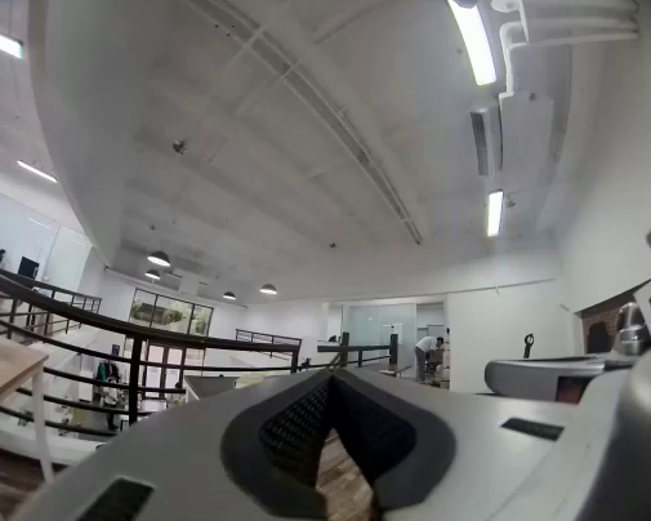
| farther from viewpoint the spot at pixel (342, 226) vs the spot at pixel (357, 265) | the spot at pixel (357, 265) |
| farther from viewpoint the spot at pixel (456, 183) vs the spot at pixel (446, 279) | the spot at pixel (446, 279) |
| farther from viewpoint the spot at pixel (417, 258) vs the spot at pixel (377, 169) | the spot at pixel (417, 258) |
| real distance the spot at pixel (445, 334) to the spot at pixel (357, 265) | 3.24 metres |
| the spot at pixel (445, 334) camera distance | 4.81 metres |
